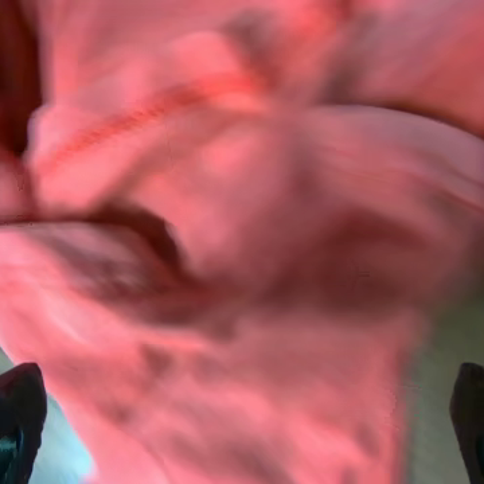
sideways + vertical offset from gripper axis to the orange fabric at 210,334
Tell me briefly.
Move 1.3 centimeters to the left and 2.7 centimeters down.
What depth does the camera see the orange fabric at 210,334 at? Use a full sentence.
Seen from the camera, the orange fabric at 210,334 lies at a depth of 16.1 centimeters.
